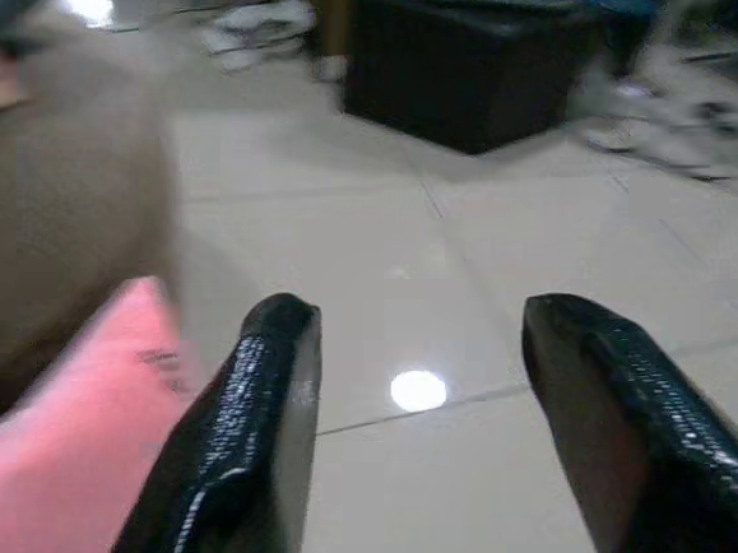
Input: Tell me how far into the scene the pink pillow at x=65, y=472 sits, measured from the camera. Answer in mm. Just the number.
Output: 333
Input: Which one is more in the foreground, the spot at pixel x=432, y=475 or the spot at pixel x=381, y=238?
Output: spot at pixel x=432, y=475
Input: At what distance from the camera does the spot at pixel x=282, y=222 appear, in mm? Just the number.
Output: 972
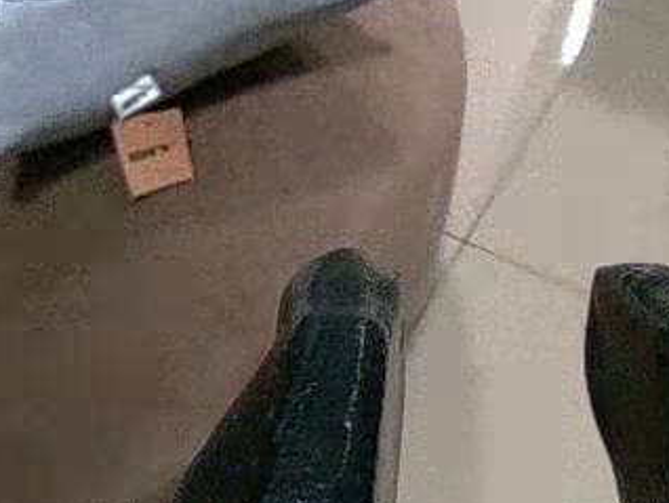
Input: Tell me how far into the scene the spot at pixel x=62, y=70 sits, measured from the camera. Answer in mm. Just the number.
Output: 462
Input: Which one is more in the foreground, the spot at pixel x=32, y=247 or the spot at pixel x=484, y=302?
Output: spot at pixel x=32, y=247
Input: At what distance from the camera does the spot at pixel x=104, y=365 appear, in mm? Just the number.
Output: 479
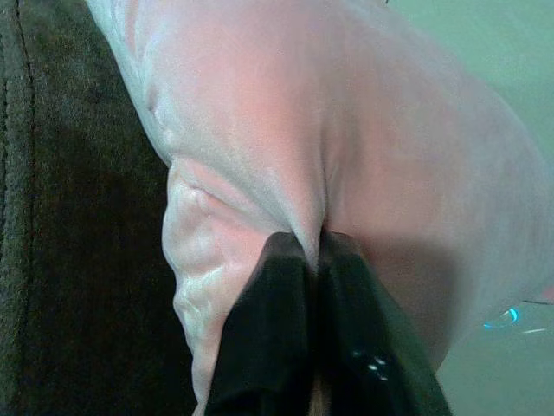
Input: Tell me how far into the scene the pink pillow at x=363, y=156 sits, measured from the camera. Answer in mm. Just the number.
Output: 107
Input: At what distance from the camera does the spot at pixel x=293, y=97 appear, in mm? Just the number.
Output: 96
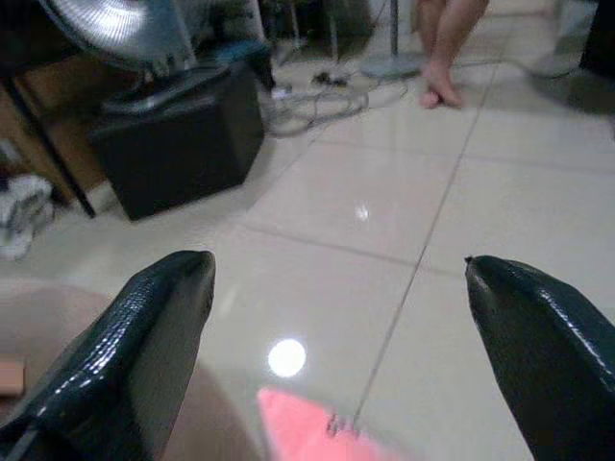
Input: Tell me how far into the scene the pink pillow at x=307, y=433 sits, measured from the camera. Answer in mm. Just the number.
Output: 343
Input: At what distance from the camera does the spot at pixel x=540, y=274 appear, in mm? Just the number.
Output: 79
